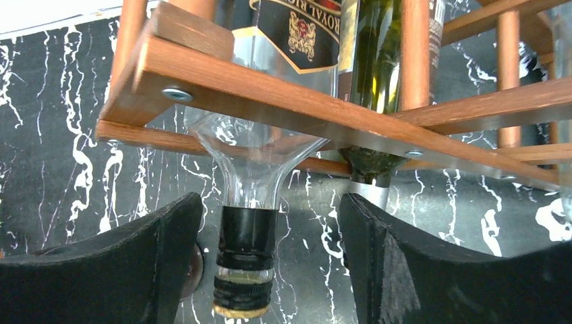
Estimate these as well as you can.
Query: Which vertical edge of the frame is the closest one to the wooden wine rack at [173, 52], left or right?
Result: left
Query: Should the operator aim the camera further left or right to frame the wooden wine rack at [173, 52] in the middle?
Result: left
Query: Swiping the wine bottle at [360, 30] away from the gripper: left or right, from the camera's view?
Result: right
